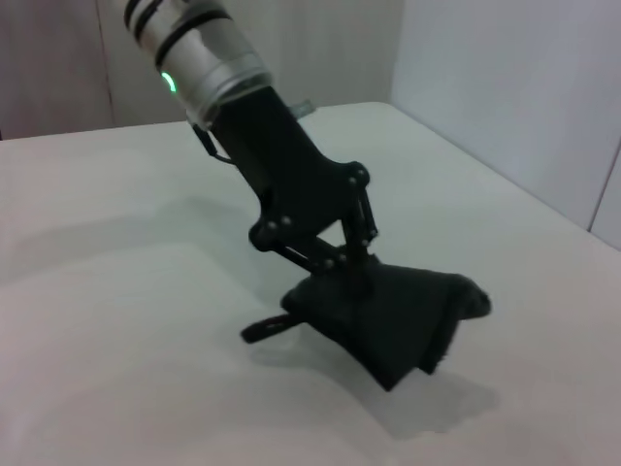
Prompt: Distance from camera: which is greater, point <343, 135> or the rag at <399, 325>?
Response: It would be point <343, 135>.

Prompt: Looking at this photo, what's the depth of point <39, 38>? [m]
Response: Around 1.41 m.

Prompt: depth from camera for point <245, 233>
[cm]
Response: About 54 cm from the camera.

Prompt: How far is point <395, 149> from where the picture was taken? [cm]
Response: Estimated at 72 cm.

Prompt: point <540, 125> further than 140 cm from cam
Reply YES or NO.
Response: NO

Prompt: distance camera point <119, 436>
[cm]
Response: The depth is 35 cm.

